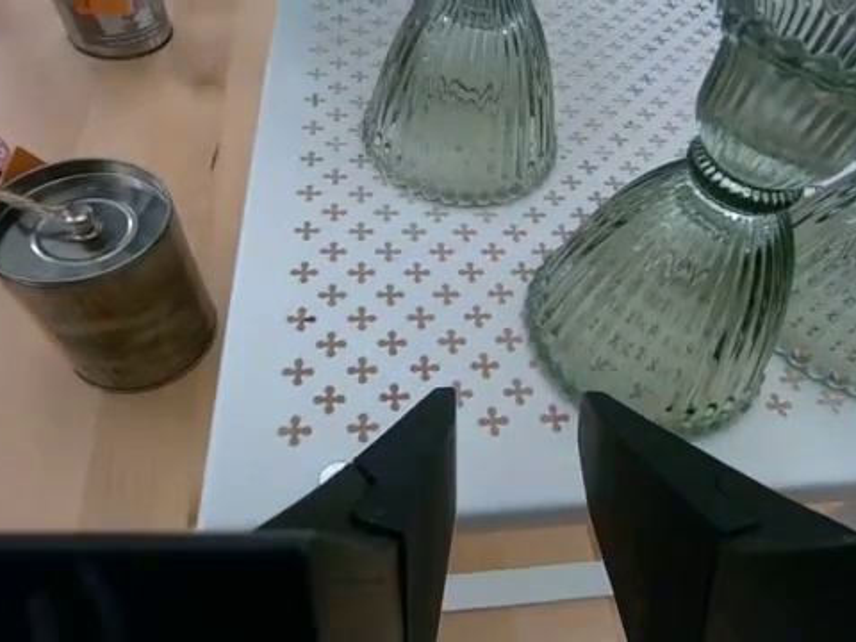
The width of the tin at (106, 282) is 7.8cm.
